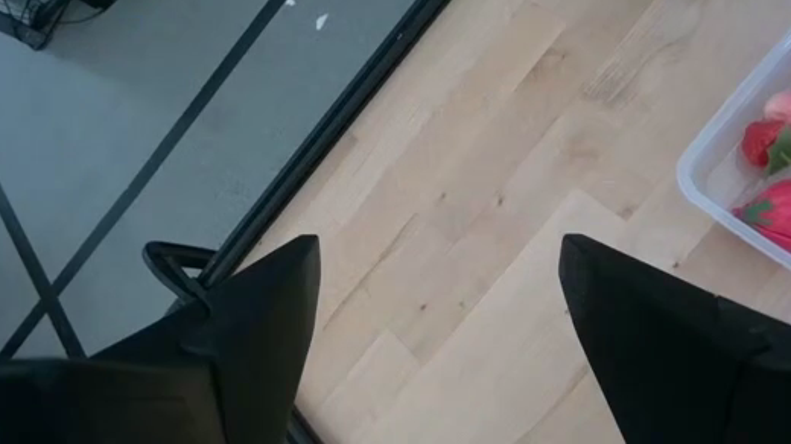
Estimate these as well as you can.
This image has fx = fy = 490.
What is the depth gap between the gripper fingertips and the pink fruit seen at (788, 108), along the approach direction only? Give it in cm. Return JSON.
Answer: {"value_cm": 22.9}
Robot, how far forward along the gripper's pointing direction is the strawberry seen at (771, 145) from your fingertips? Give it in cm. Return JSON.
Answer: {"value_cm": 21.6}
